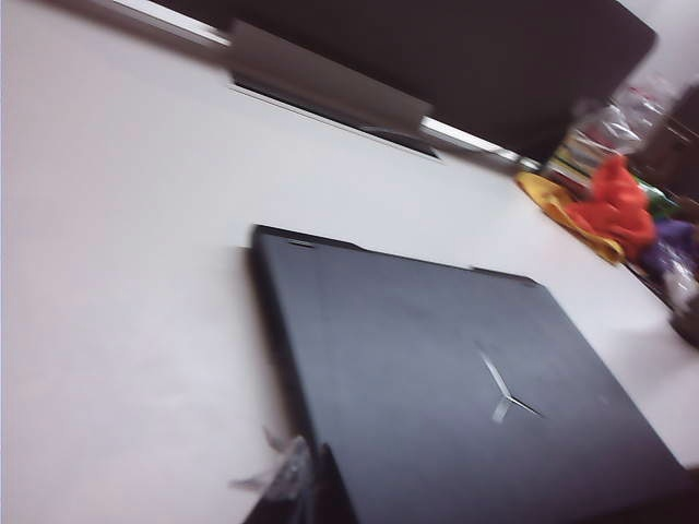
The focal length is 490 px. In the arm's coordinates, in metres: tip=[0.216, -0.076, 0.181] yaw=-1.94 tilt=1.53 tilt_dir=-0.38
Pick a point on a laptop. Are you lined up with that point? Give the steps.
Laptop: at (462, 404)
Where the gripper would land if lowered vertically: below the image
Gap right in the image ≈ 0.157 m
Gap up in the image ≈ 0.196 m
Image right, in the arm's axes = (cos(yaw), sin(yaw)) = (cos(-1.94), sin(-1.94)) = (-0.361, -0.933)
Image up, in the arm's axes = (-sin(yaw), cos(yaw)) = (0.933, -0.361)
Move = gap right × image right + gap up × image up = 0.157 × (-0.361, -0.933) + 0.196 × (0.933, -0.361) = (0.126, -0.217) m
Goal = tip + move = (0.216, -0.076) + (0.126, -0.217) = (0.342, -0.293) m
Length of the move = √(0.126² + (-0.217)²) = 0.251 m
Lined up (within 0.02 m)? 0.251 ≥ 0.02, so no
